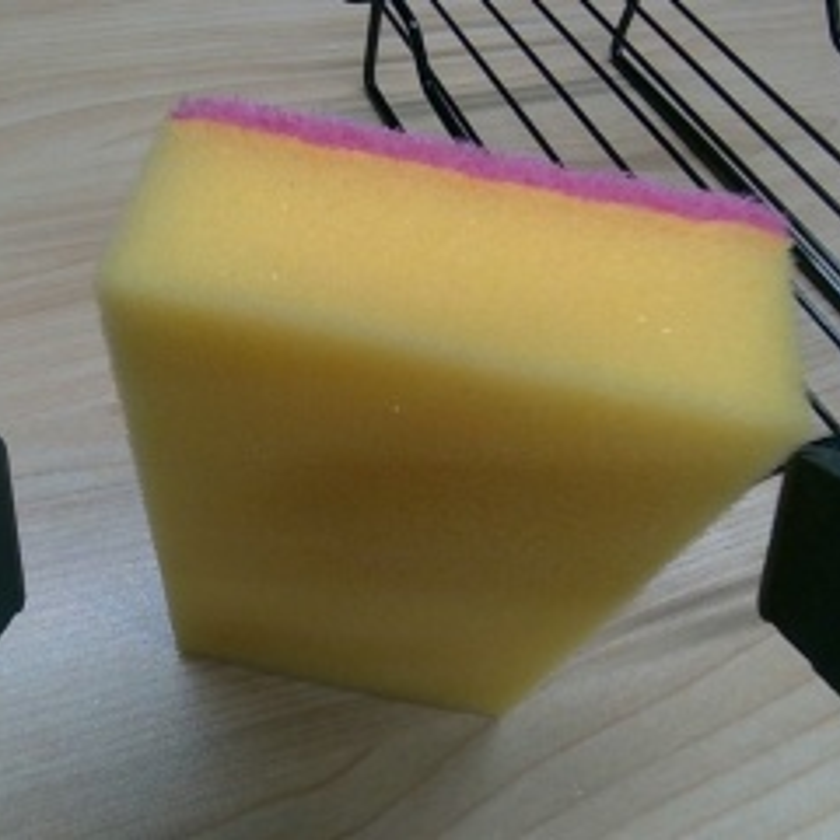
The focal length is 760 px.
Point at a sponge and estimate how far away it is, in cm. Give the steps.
Pixel: (456, 365)
Edges: (113, 357), (749, 483)
Size in pixels = √((749 - 113)² + (483 - 357)²) = 648 px
True size ≈ 6.6 cm
Depth = focal length · true size / size in pixels = 760 · 6.6 / 648 = 7.7 cm
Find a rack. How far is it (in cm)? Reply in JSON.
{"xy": [628, 82], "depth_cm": 29.7}
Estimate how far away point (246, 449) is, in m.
0.088
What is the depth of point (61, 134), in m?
0.249
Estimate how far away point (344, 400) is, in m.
0.078
